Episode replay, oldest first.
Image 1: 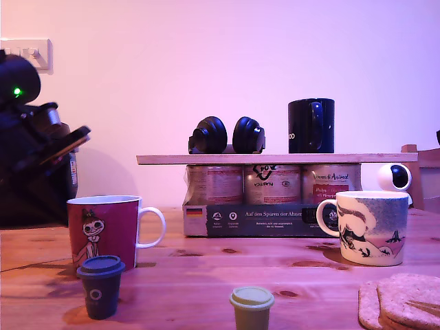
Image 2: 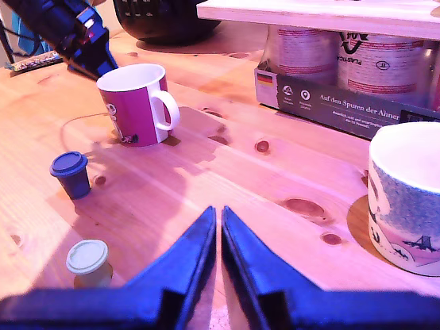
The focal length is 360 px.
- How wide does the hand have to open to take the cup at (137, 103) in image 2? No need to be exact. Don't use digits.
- eighty-two millimetres
